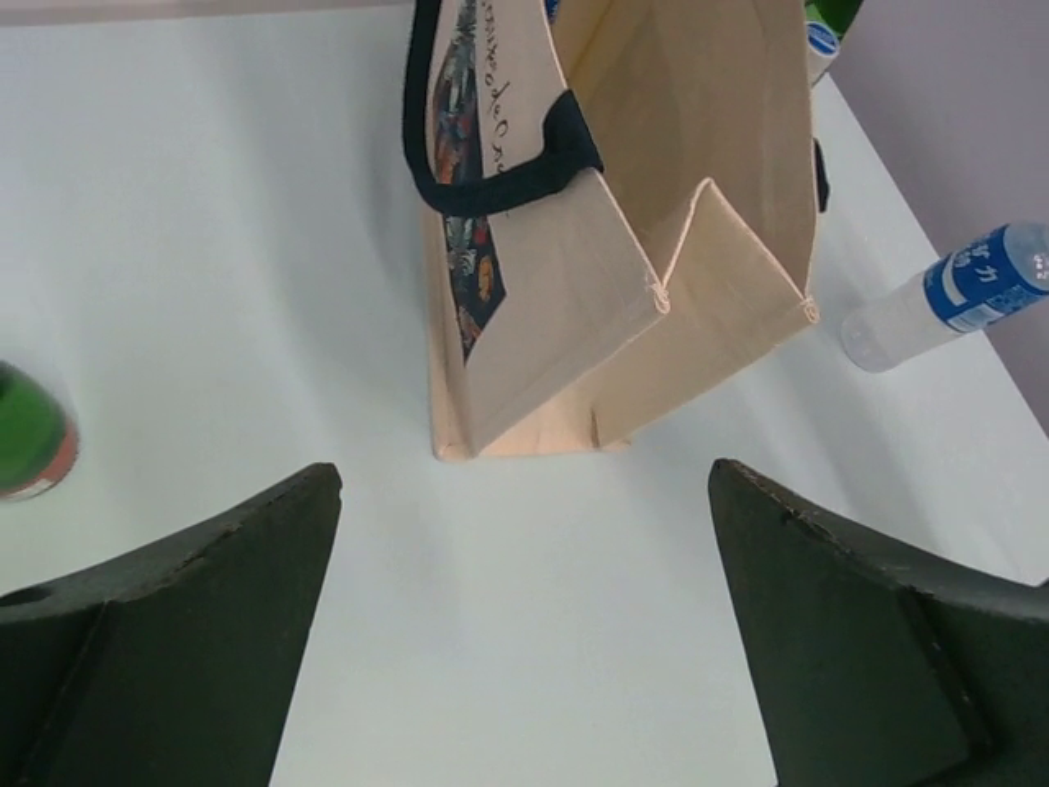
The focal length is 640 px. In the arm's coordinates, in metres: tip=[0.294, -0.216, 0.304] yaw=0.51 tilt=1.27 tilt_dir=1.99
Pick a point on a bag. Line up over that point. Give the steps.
Bag: at (607, 286)
Where the gripper would land: (393, 586)
Offset right in the image ≈ 0.053 m
Offset up in the image ≈ 0.095 m
Image right, in the arm's axes = (cos(yaw), sin(yaw)) = (cos(0.51), sin(0.51)) = (0.873, 0.488)
Image up, in the arm's axes = (-sin(yaw), cos(yaw)) = (-0.488, 0.873)
Move = offset right · image right + offset up · image up = 0.053 · (0.873, 0.488) + 0.095 · (-0.488, 0.873) = (0.000, 0.109) m
Target = tip + move = (0.294, -0.216) + (0.000, 0.109) = (0.294, -0.107) m
Length of the move = √(0.000² + 0.109²) = 0.109 m
Lined up before moving (within 0.02 m)? 0.109 ≥ 0.02, so no
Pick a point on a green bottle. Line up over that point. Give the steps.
Green bottle: at (38, 435)
Where the gripper would land: (393, 586)
Offset right in the image ≈ -0.188 m
Offset up in the image ≈ 0.062 m
Image right, in the arm's axes = (cos(yaw), sin(yaw)) = (cos(0.51), sin(0.51)) = (0.873, 0.488)
Image up, in the arm's axes = (-sin(yaw), cos(yaw)) = (-0.488, 0.873)
Move = offset right · image right + offset up · image up = -0.188 · (0.873, 0.488) + 0.062 · (-0.488, 0.873) = (-0.194, -0.038) m
Target = tip + move = (0.294, -0.216) + (-0.194, -0.038) = (0.100, -0.254) m
Length of the move = √((-0.194)² + (-0.038)²) = 0.198 m
Lined up before moving (within 0.02 m)? 0.198 ≥ 0.02, so no
